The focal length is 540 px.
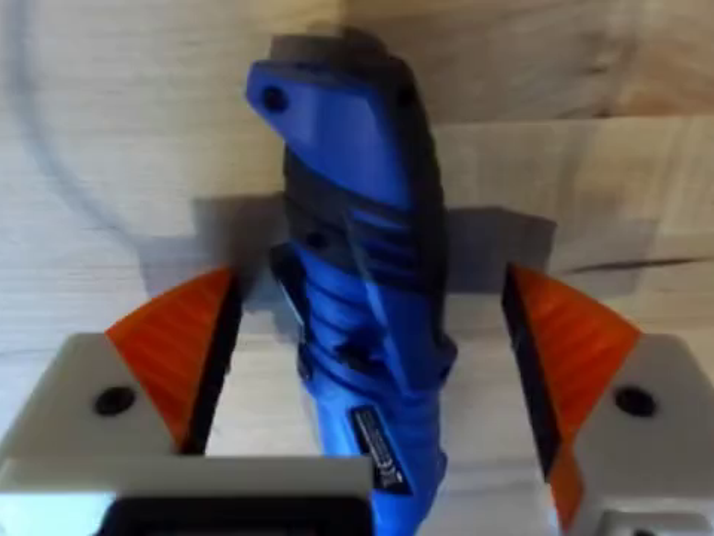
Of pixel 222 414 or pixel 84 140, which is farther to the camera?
pixel 222 414

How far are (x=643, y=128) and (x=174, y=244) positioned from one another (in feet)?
0.547

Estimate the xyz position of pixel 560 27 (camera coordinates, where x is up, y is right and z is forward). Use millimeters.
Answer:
(73, 61, 163)

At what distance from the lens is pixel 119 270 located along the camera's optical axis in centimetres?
19.9

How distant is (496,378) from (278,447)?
10.5 cm

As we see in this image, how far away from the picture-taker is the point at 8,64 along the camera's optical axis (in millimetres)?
159

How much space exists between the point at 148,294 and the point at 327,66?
0.112m

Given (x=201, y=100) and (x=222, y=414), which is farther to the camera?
(x=222, y=414)

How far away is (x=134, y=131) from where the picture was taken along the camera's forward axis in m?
0.172

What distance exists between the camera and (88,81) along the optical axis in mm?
163

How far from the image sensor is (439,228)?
0.568 feet

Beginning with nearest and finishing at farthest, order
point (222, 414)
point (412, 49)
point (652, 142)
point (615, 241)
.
point (412, 49) < point (652, 142) < point (615, 241) < point (222, 414)

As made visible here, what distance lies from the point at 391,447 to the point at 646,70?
0.157 metres

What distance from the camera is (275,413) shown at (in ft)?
0.799

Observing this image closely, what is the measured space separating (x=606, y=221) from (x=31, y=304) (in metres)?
0.216

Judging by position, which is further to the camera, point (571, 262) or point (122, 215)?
point (571, 262)

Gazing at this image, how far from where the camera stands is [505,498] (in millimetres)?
288

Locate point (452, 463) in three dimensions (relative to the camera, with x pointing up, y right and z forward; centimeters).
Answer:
(-9.7, 4.7, 27.0)

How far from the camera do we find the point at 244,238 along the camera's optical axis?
19.5 cm

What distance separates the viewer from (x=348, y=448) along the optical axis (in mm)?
212

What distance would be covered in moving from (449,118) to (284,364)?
11.9cm

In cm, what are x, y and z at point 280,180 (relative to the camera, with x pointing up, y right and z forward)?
(3.0, -2.6, 18.4)

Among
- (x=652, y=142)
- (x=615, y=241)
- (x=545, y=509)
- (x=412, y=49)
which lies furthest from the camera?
(x=545, y=509)
